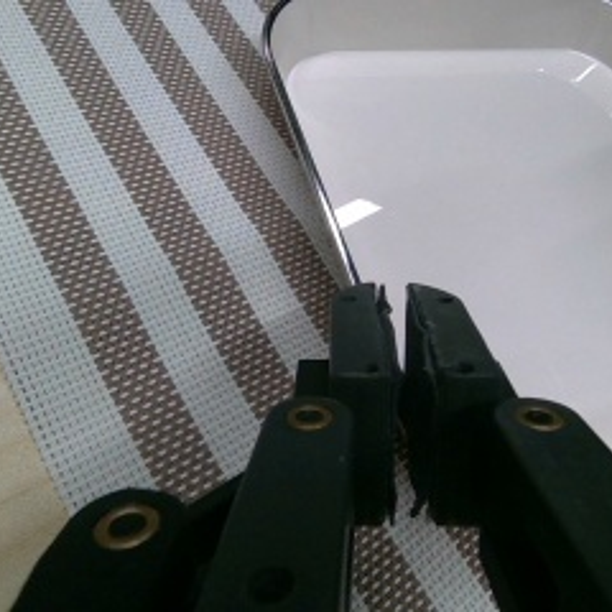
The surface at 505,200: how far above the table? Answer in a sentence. Measured up from the table, the surface at 505,200 is at 0.0 centimetres.
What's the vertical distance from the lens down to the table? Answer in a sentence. The camera is 11.1 centimetres above the table.
